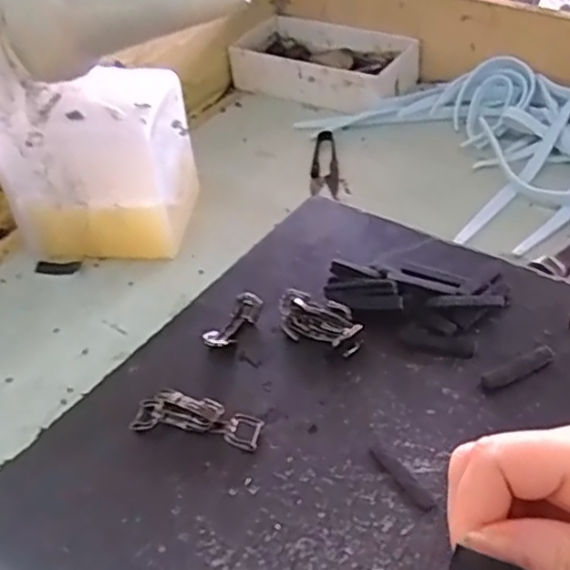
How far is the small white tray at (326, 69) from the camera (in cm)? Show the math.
Endpoints: (229, 48), (417, 82)
Actual size ≈ 21.1 cm
Size in the image = √((417 - 229)² + (82 - 48)²) = 191 px
Focal length ≈ 640 px
Distance from the camera = focal length · actual size / size in the image = 640 · 21.1 / 191 = 70.7 cm
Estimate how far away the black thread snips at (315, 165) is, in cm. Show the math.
Endpoints: (331, 132), (331, 195)
Actual size ≈ 6.0 cm
Size in the image = 195 - 132 = 63 px
Distance from the camera = focal length · actual size / size in the image = 640 · 6.0 / 63 = 61.0 cm
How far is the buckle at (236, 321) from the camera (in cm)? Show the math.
Endpoints: (258, 296), (210, 348)
Actual size ≈ 4.6 cm
Size in the image = √((258 - 210)² + (348 - 296)²) = 71 px
Distance from the camera = focal length · actual size / size in the image = 640 · 4.6 / 71 = 41.5 cm
